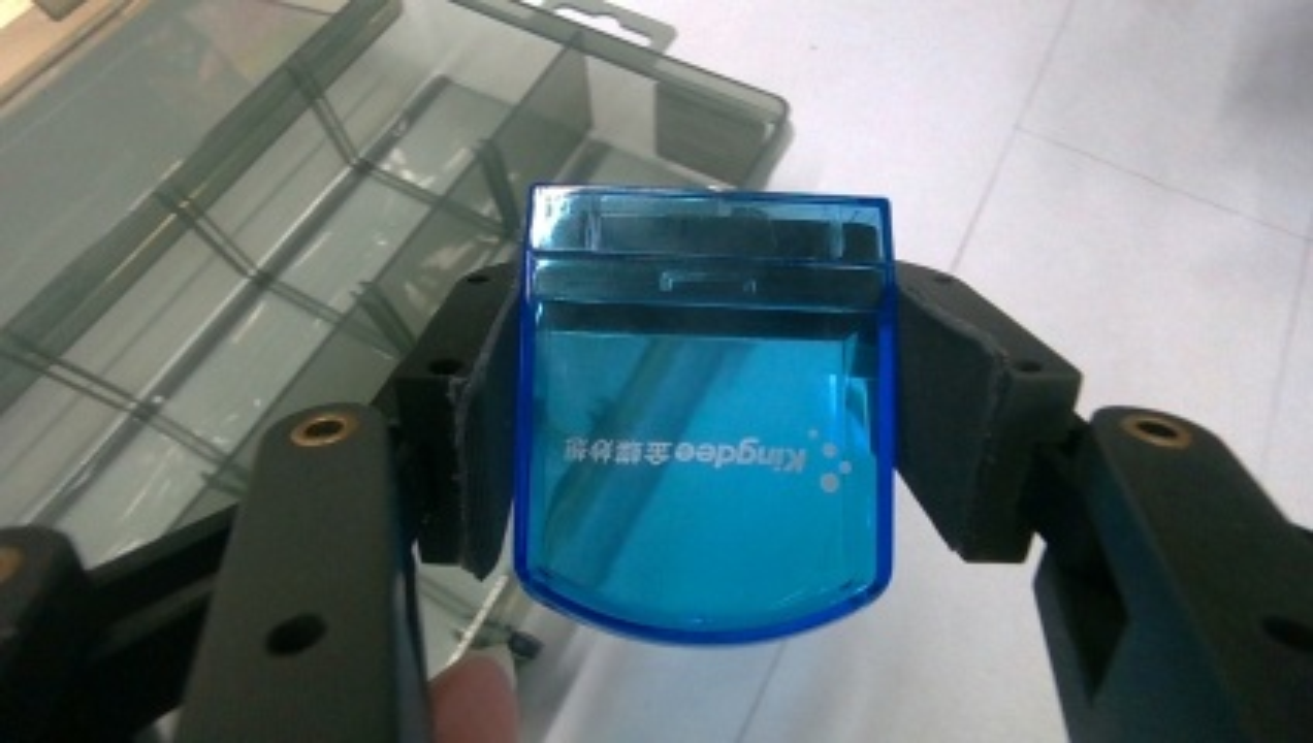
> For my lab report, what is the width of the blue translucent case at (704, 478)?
~0.046 meters.
